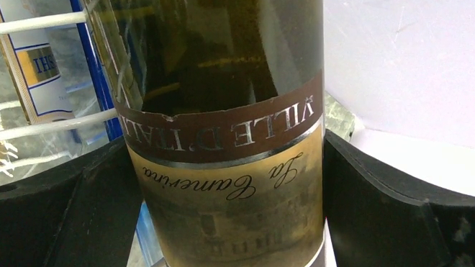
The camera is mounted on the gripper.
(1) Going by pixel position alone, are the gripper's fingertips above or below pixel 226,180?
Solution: Above.
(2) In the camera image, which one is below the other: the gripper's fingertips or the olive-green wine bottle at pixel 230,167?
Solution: The olive-green wine bottle at pixel 230,167.
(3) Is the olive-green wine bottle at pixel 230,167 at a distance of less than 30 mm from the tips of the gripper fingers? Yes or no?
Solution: No.
